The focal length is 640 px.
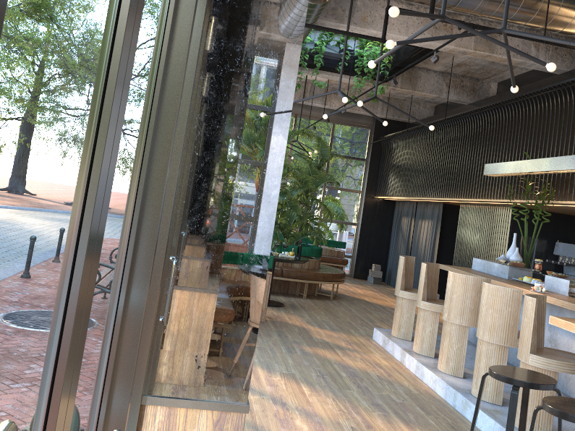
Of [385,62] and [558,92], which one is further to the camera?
[385,62]

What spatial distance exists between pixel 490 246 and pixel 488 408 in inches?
220

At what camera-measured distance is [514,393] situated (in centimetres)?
384

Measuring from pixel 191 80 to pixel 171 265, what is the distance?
26.9 inches

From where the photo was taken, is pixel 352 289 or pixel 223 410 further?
pixel 352 289

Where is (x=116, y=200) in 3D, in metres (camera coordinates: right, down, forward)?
(-0.31, -0.03, 1.19)

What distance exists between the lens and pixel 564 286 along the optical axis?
6312mm

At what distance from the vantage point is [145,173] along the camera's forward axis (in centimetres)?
154

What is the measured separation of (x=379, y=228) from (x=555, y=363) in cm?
1134

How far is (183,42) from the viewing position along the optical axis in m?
1.61

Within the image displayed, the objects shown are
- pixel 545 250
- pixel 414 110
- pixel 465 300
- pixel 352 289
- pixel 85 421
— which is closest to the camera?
pixel 85 421

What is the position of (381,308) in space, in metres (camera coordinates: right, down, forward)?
(1.64, 1.61, 11.26)

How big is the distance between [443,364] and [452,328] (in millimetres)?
363

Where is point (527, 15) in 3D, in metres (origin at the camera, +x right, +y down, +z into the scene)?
(2.19, -1.83, 5.63)

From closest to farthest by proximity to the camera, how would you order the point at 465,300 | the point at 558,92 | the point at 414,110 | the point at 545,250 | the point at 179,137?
1. the point at 179,137
2. the point at 465,300
3. the point at 558,92
4. the point at 545,250
5. the point at 414,110

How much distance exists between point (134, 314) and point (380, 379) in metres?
5.06

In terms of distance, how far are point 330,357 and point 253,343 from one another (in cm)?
466

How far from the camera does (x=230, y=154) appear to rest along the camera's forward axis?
243 centimetres

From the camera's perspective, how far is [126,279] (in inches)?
60.9

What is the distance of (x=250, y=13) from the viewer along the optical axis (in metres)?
2.42

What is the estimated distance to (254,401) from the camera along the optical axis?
5119mm

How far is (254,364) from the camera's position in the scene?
20.6 ft

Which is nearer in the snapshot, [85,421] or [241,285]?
[85,421]
